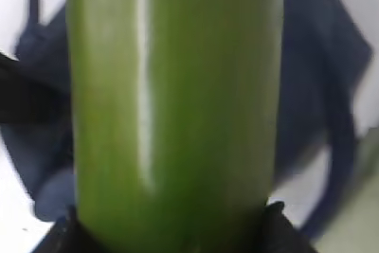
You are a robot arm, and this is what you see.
In the gripper's frame, where vertically is the cucumber @ (172, 73) compared with the gripper's line of pointing?
Options: up 1.9 inches | down 1.9 inches
up 1.9 inches
Estimate depth: the cucumber @ (172, 73).
Options: 1.4 inches | 3.5 inches | 2.2 inches
3.5 inches
